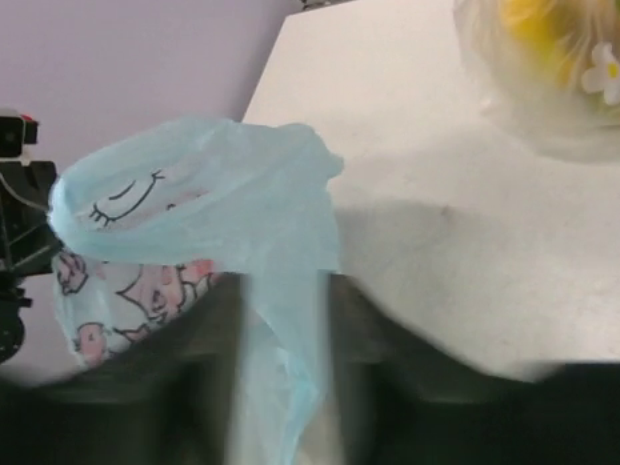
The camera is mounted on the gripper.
What's the distance to the point at column 175, row 363 from the camera position?
8.0 cm.
Check the photo: how much farther is the point at column 248, row 65 than the point at column 468, row 215?
41.8 cm.
Figure out whether the point at column 243, row 25 or the point at column 458, row 185 is nearer the camera.
The point at column 458, row 185.
The point at column 492, row 187 and the point at column 458, row 185: distance?
3.6 cm.
